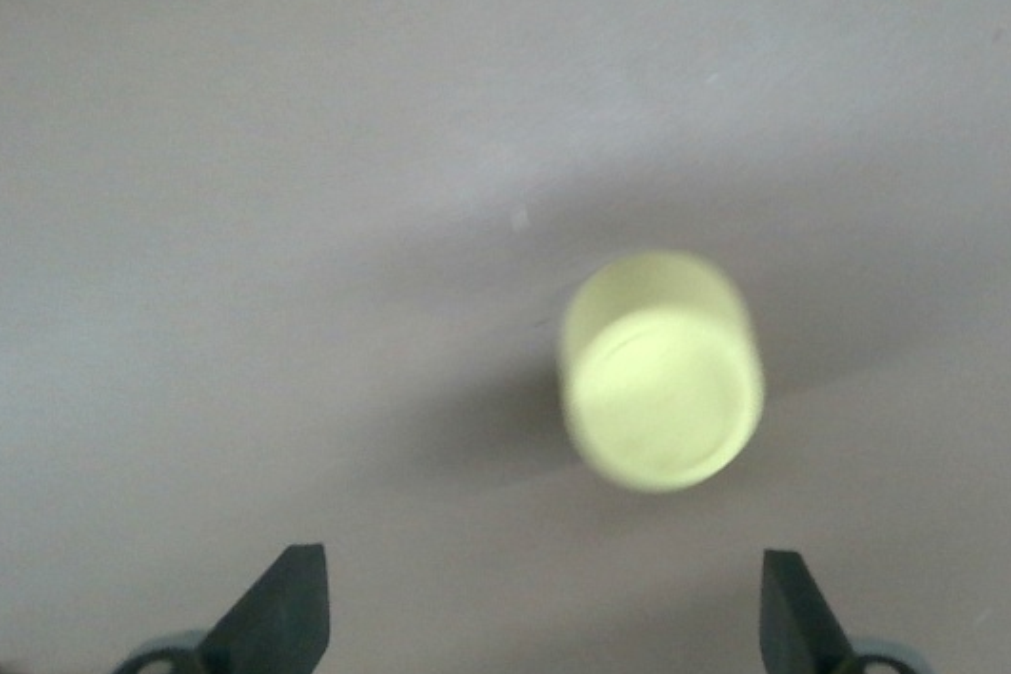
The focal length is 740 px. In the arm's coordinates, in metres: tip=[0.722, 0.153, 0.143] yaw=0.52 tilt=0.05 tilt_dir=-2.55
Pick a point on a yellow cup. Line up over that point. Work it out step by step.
Yellow cup: pixel (661, 366)
Where the gripper would land: (588, 400)
Offset right in the picture: about 0.026 m
Offset up in the picture: about 0.032 m
Picture right, in the arm's axes = (cos(yaw), sin(yaw)) = (cos(0.52), sin(0.52)) = (0.868, 0.497)
Picture up, in the arm's axes = (-sin(yaw), cos(yaw)) = (-0.497, 0.868)
Move = offset right * picture right + offset up * picture up = 0.026 * (0.868, 0.497) + 0.032 * (-0.497, 0.868) = (0.007, 0.041) m
New position = tip + move = (0.722, 0.153) + (0.007, 0.041) = (0.729, 0.194) m
Length of the move = sqrt(0.007^2 + 0.041^2) = 0.042 m
Lined up before moving (within 0.02 m)? 0.042 >= 0.02, so no
